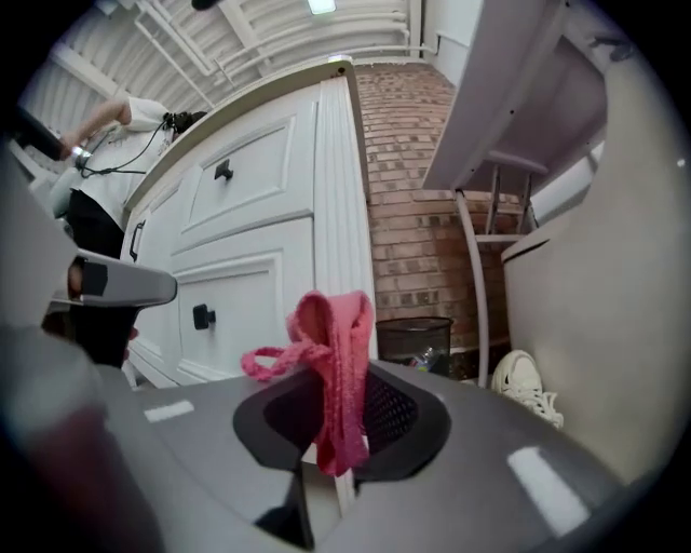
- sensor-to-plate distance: no plate in this image
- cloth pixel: (332, 372)
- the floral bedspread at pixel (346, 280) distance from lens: can't see any floral bedspread
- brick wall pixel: (405, 183)
